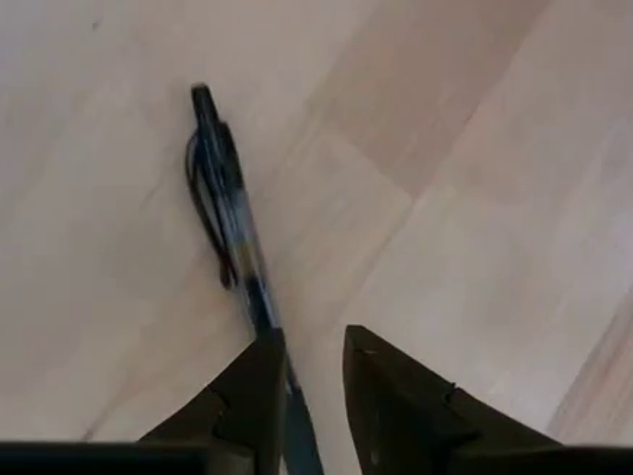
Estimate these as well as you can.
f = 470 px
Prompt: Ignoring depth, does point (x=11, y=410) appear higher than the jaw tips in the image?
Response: no

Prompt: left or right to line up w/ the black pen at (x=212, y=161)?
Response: left

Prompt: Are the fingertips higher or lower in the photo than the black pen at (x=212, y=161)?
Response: lower

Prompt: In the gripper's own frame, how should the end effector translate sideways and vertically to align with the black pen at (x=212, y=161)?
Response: 0.023 meters left, 0.038 meters up

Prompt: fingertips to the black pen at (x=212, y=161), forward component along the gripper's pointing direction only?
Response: ~0.035 meters

